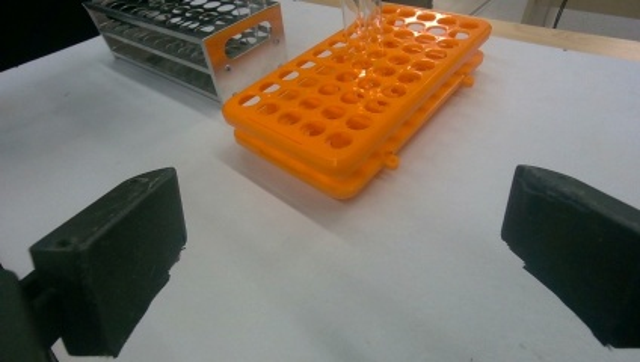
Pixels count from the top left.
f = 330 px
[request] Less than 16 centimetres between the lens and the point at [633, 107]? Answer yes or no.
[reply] No.
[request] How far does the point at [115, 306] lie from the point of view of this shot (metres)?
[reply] That's 0.062 metres.
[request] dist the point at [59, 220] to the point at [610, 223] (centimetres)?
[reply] Around 32.3 centimetres, point to point.
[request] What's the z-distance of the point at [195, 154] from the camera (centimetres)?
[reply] About 29.5 centimetres from the camera.
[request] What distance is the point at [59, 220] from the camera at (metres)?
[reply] Somewhere near 0.254 metres.
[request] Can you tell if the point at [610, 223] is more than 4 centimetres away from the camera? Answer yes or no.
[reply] Yes.
